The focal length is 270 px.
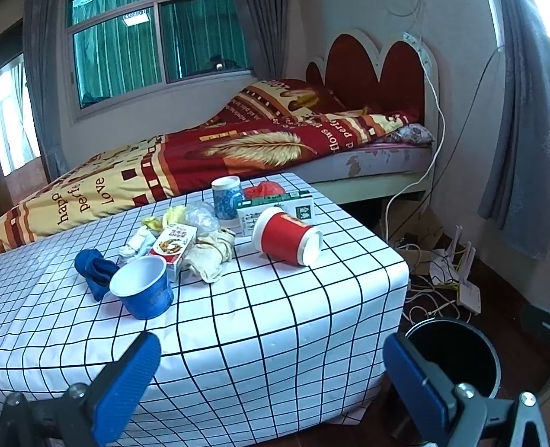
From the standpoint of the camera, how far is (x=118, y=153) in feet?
4.770

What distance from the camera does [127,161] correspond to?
854 mm

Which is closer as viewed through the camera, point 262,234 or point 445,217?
point 262,234

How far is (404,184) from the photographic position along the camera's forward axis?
103.3cm

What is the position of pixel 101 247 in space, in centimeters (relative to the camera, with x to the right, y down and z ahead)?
(-39.2, 4.2, 50.4)

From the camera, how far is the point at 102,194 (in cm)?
68.5

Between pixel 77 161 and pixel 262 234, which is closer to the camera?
pixel 262 234

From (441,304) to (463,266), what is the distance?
0.197 m

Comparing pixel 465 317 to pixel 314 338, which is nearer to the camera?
pixel 314 338

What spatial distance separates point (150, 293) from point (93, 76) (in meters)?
2.447

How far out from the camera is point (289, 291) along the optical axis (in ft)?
1.042

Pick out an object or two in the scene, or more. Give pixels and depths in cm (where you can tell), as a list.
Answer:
- small printed box [173,245]: 38.5 cm
- beige crumpled bag [209,255]: 35.8 cm
- green-white carton [277,208]
- blue-patterned cup [226,196]: 47.3 cm
- tipped blue cup [142,289]
- low table [285,310]: 29.4 cm

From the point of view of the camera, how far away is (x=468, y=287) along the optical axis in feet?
2.557

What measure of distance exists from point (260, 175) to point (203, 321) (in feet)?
1.901

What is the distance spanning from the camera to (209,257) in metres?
0.354

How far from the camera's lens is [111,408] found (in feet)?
0.196

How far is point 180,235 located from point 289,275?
194 mm

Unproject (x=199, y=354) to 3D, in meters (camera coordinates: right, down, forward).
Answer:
(-0.086, 0.146, 0.263)
